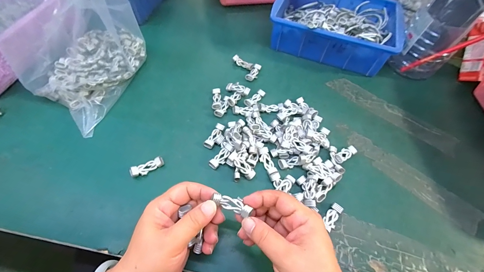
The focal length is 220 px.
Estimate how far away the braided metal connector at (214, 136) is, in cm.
35.3
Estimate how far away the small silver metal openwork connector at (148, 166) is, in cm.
31.9
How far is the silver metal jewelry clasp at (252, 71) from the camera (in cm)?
43.4
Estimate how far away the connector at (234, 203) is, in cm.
23.6
